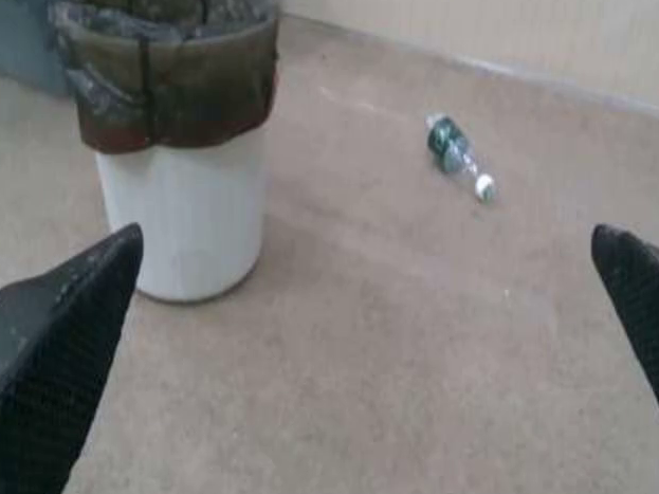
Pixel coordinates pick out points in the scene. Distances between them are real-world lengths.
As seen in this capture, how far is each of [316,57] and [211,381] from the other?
93.1 cm

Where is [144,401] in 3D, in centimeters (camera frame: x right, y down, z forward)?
(-18.6, 11.7, 52.3)

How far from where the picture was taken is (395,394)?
55.9 centimetres

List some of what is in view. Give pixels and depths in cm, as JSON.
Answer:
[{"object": "trash bin", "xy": [176, 127], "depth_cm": 52.5}, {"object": "green bottle", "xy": [460, 152], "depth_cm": 94.1}]

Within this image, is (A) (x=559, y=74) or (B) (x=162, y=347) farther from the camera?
(A) (x=559, y=74)

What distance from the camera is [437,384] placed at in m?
0.572

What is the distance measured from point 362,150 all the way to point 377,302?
1.202ft

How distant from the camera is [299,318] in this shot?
0.632m

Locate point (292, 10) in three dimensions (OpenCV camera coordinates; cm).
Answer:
(-12.0, -58.8, 169.8)

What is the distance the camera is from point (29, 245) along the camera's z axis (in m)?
0.697

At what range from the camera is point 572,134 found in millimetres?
1152

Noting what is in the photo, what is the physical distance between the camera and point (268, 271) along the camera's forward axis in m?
0.693

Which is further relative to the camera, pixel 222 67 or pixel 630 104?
pixel 630 104

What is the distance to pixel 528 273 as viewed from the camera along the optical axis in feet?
2.430

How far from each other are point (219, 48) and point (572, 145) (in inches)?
33.88

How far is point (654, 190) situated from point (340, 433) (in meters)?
0.805

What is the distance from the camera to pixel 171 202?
57.4 cm

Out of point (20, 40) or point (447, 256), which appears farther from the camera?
point (20, 40)
